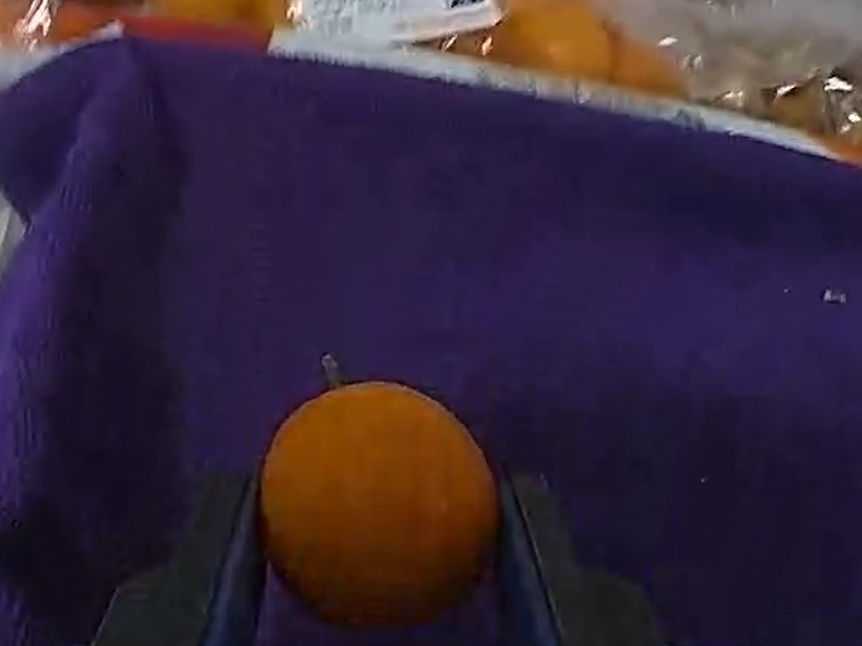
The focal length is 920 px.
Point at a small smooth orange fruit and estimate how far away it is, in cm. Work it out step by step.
Pixel: (378, 499)
Edges: (368, 383), (388, 625)
Apparent span = sqrt((388 - 368)^2 + (625 - 383)^2) = 243 px
Actual span: about 3.0 cm
Depth = focal length * actual span / apparent span = 920 * 3.0 / 243 = 11.4 cm
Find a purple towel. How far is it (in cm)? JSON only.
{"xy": [850, 413], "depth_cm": 21.0}
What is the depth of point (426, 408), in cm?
11.6
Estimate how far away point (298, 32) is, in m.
0.245
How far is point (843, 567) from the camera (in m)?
0.176
